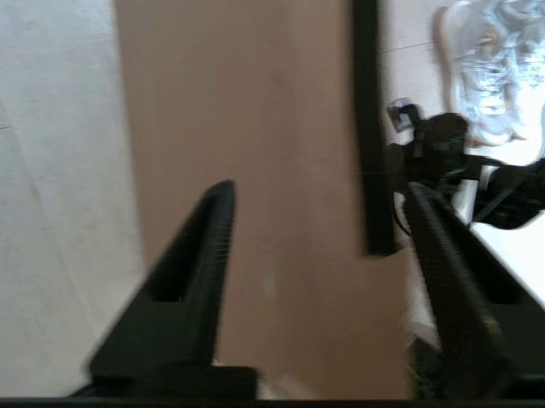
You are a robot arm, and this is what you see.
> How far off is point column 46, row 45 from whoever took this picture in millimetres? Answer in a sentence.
Point column 46, row 45 sits about 541 mm away.
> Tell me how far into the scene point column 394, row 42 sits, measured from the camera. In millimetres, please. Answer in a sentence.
The depth is 718 mm.
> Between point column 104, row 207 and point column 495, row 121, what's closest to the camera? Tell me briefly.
Point column 104, row 207, it seems.
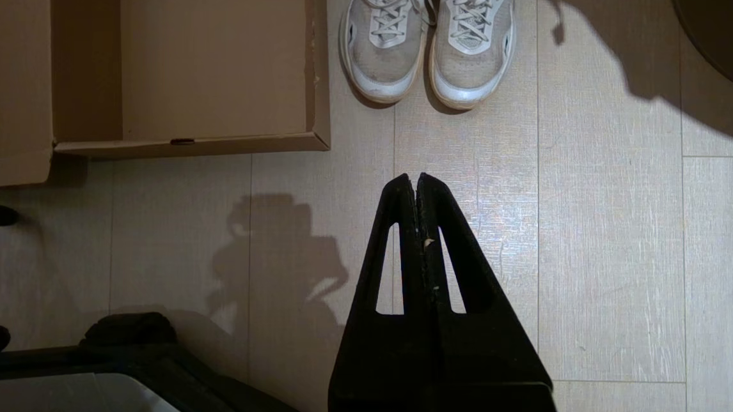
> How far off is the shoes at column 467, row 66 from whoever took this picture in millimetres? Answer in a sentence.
The shoes at column 467, row 66 sit about 524 mm away.
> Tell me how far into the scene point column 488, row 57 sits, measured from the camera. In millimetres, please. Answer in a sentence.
The depth is 523 mm.
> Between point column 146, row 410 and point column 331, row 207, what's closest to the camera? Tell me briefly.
Point column 146, row 410, it seems.
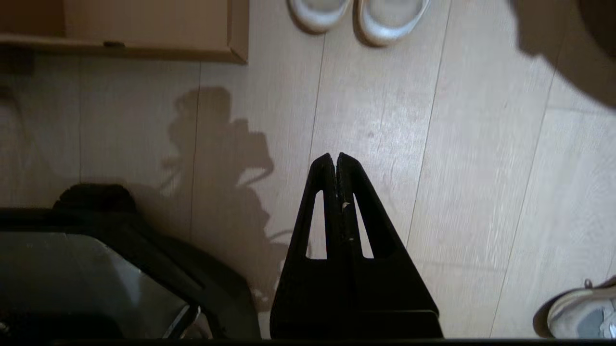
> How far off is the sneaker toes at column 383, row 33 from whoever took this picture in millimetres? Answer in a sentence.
The sneaker toes at column 383, row 33 sit about 475 mm away.
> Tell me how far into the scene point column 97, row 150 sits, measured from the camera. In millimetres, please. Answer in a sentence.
The depth is 553 mm.
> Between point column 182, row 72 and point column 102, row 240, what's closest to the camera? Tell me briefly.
Point column 102, row 240, it seems.
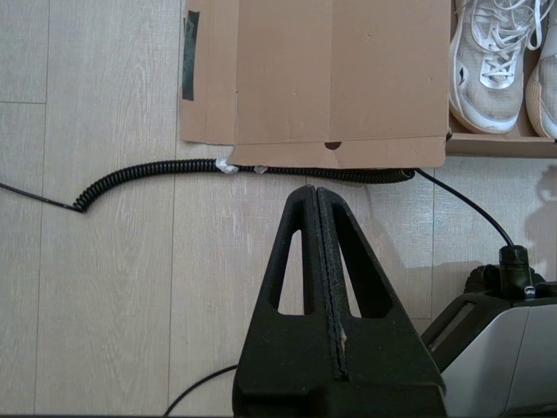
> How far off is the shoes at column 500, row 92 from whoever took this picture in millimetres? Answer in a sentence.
The shoes at column 500, row 92 sit about 565 mm away.
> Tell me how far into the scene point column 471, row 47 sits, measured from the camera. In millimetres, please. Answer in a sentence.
The depth is 574 mm.
